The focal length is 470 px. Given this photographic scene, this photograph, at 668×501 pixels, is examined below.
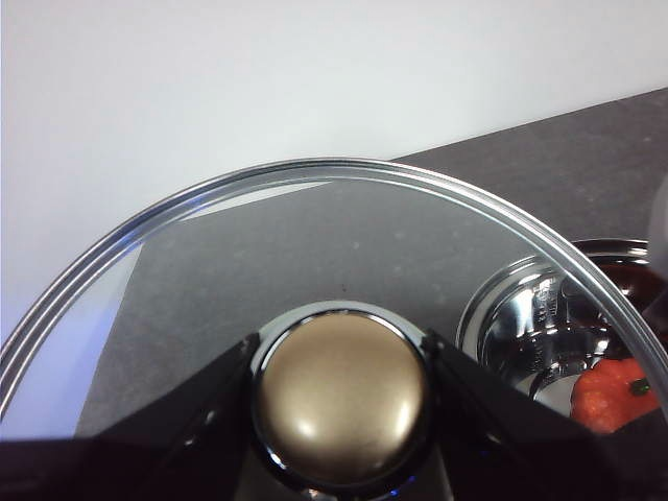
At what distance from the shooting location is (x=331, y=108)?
0.771 metres

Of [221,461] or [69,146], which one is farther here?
[69,146]

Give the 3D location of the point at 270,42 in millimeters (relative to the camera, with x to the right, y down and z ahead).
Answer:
(-105, -308, 701)

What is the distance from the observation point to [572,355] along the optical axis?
1.429 ft

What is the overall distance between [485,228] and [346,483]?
0.611m

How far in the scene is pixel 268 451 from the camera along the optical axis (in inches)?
3.90

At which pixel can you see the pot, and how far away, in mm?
[522, 325], 415 mm

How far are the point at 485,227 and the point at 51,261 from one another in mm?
781

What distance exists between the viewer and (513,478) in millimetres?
76

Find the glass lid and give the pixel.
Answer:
[262, 252]

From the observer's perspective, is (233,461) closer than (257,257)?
Yes

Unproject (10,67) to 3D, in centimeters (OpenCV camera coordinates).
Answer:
(-47.5, -26.4, 67.9)

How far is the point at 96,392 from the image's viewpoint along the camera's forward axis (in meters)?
0.606

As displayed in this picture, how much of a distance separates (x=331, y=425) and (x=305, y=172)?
0.422 ft

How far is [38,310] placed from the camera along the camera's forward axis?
16.6 cm

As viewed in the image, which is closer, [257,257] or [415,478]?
[415,478]

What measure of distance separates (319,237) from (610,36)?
1.815 feet

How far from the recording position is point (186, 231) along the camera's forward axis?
0.845 metres

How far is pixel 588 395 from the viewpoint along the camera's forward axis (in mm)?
353
